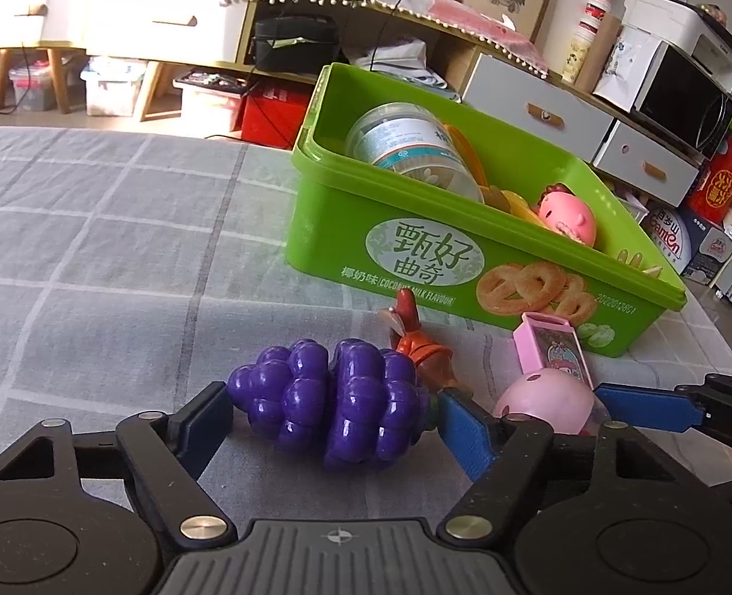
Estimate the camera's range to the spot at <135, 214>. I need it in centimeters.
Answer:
Roughly 22.0 cm
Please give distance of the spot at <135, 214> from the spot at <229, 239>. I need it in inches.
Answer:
Roughly 2.2 in
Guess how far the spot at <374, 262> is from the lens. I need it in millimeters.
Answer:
Roughly 220 mm
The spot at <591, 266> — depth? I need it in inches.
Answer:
Roughly 8.3 in
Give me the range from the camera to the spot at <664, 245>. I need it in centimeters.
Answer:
Roughly 150.3 cm
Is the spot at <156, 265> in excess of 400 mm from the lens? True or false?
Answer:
False
